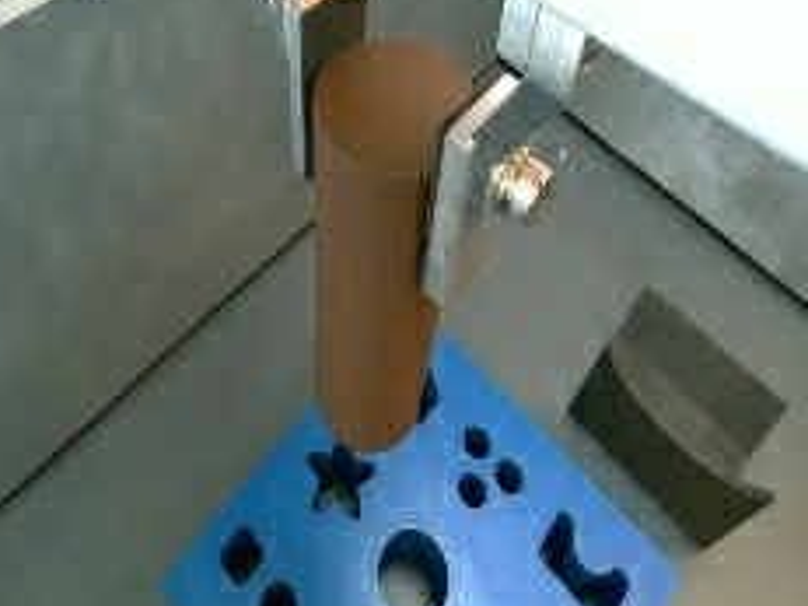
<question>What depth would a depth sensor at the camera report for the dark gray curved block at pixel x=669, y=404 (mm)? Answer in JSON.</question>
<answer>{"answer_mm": 444}</answer>
